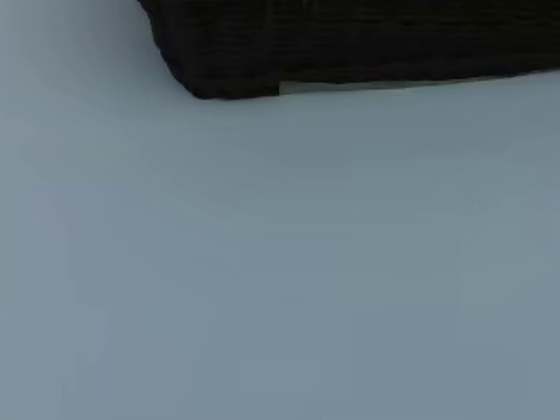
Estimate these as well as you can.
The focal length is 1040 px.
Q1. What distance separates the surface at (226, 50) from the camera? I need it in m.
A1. 0.508 metres

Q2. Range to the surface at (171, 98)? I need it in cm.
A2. 54.0 centimetres

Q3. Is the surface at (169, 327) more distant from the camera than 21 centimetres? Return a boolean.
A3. true

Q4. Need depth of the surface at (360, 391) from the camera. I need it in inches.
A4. 17.1 inches

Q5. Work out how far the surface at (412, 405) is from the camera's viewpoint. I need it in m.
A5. 0.430 metres

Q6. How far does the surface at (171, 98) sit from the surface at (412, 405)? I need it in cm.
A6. 20.8 centimetres

